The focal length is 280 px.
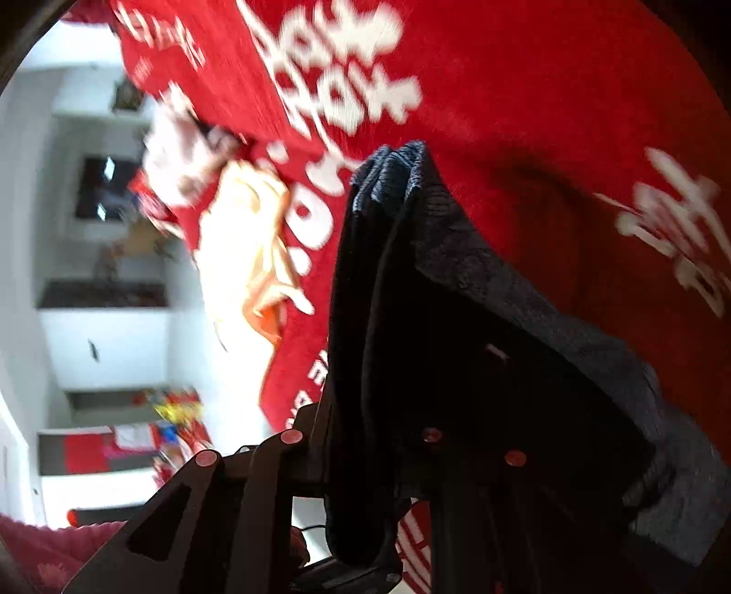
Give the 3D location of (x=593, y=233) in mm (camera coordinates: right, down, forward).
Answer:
(195, -63, 168)

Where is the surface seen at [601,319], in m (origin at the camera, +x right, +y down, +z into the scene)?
(0.201, 0.008, 0.170)

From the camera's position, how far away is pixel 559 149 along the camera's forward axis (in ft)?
0.42

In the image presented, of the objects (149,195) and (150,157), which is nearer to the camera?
(150,157)

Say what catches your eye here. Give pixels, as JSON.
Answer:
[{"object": "pants", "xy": [434, 347]}]

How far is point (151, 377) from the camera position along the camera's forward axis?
3.30 meters

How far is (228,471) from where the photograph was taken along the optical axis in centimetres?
6.7

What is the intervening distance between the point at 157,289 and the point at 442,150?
13.889ft

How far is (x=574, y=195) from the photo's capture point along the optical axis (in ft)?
0.54

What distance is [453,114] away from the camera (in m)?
0.17

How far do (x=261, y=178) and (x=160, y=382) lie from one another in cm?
432.6

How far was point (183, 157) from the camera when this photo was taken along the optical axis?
64.1 centimetres

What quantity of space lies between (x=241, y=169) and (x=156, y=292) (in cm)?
373.4

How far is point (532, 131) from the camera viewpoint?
132 millimetres

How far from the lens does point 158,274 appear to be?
3.24 meters

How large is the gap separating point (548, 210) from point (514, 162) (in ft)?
0.18

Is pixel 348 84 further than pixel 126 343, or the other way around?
pixel 126 343

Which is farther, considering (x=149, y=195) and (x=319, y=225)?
(x=149, y=195)
